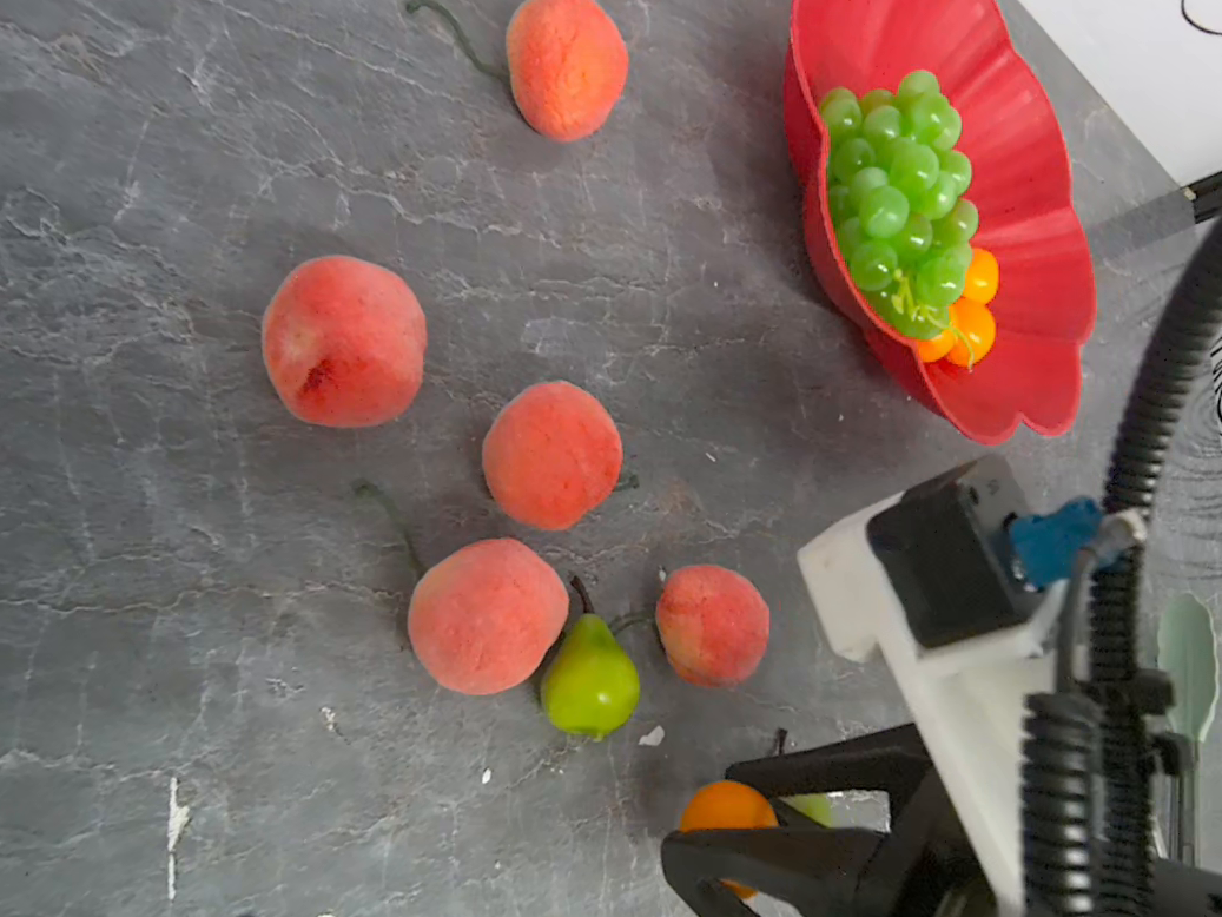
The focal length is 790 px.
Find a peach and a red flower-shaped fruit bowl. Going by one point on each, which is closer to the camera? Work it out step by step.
Peach: at (345, 328), depth ~ 19.6 cm
Red flower-shaped fruit bowl: at (896, 8), depth ~ 41.3 cm
Compare the depths: 19.6 < 41.3
Answer: peach
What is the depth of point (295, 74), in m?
0.237
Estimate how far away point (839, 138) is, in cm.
34.7
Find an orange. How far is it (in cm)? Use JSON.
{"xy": [982, 323], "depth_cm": 41.2}
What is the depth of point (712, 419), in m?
0.322
